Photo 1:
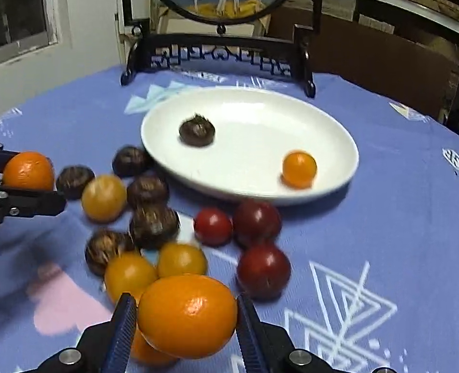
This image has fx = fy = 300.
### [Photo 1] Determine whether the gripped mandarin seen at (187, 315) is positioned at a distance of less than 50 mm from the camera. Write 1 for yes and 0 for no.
0

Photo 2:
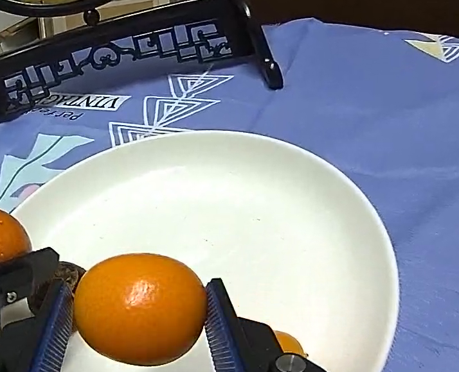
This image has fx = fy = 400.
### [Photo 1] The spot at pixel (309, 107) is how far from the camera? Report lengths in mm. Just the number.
413

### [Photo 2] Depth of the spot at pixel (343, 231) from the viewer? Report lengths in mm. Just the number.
229

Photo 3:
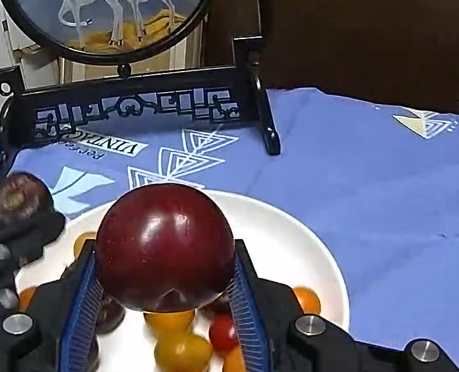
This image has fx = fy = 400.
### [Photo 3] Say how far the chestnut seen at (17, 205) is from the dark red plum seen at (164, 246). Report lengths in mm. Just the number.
108

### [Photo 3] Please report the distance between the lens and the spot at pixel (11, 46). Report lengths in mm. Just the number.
1292

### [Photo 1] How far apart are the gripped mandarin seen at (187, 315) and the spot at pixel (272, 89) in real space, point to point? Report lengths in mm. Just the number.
539

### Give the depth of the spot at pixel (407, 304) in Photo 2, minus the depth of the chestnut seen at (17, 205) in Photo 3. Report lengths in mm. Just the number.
33

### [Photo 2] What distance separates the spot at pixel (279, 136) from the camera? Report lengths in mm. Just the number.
347

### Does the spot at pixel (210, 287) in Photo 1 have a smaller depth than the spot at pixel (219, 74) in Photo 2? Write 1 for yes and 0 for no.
1

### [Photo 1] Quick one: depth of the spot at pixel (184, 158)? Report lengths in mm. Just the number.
328

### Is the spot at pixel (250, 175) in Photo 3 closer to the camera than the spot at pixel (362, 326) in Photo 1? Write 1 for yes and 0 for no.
0

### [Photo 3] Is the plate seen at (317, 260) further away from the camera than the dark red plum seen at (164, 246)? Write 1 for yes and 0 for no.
1

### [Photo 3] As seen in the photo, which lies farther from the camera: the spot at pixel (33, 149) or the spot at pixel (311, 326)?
spot at pixel (33, 149)

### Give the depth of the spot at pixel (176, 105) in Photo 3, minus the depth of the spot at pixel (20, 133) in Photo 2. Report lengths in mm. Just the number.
112

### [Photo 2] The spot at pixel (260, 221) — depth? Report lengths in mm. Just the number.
262

